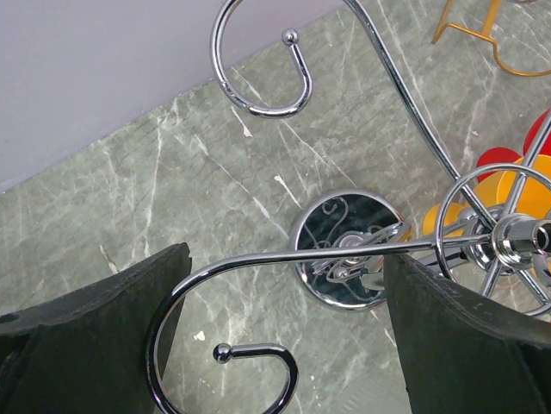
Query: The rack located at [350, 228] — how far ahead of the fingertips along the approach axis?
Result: The rack located at [350, 228]: 19 cm.
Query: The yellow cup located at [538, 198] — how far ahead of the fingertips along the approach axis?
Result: The yellow cup located at [538, 198]: 15 cm.
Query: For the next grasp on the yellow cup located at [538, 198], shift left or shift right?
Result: Hmm, right.
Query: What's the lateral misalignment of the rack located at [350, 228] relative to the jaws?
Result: 7 cm to the right to line up with the rack located at [350, 228].
